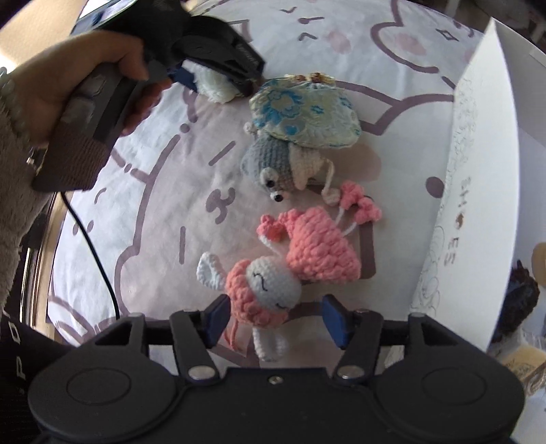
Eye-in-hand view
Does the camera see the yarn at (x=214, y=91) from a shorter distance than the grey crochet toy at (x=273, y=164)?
No
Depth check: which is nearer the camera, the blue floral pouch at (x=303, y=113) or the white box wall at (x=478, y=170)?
white box wall
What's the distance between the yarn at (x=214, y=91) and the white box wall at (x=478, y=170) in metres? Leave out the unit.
0.243
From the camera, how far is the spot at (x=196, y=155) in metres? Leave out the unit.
0.245
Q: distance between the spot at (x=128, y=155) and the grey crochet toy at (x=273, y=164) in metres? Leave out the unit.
0.214
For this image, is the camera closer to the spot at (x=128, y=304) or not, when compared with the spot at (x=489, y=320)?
No
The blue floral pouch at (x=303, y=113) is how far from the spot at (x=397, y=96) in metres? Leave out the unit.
0.126
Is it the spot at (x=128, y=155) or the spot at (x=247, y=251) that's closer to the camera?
spot at (x=247, y=251)
